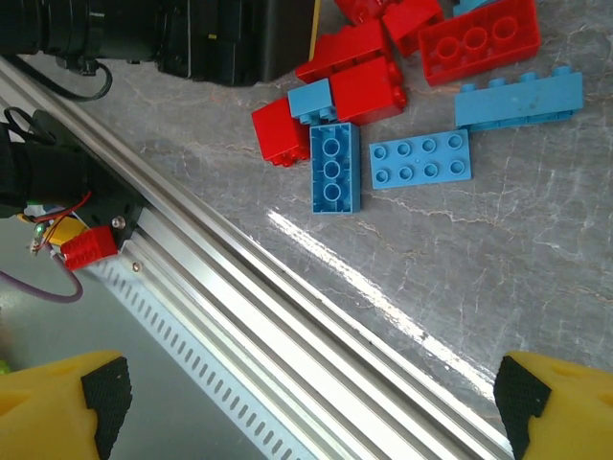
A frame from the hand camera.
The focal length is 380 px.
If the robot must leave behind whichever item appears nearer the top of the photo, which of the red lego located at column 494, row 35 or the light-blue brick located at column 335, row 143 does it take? The light-blue brick.
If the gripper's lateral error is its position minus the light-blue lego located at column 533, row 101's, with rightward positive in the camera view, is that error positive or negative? Negative.
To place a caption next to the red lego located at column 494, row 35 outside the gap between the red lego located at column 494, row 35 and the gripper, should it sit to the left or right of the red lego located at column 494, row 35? Right.
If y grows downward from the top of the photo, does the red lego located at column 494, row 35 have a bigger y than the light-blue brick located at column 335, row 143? No.
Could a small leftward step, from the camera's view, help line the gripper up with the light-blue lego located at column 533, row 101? No.
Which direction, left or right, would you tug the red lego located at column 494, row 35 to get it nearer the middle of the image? Left.
